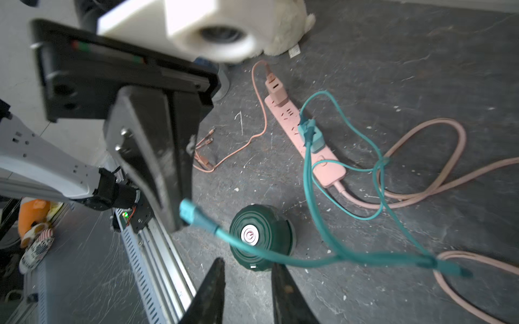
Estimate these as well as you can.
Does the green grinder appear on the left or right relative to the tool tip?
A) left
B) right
B
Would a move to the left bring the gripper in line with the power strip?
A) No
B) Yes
A
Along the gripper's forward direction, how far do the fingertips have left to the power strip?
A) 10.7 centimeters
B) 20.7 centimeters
B
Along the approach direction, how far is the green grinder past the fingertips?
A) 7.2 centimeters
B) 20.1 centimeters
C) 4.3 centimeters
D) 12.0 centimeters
D
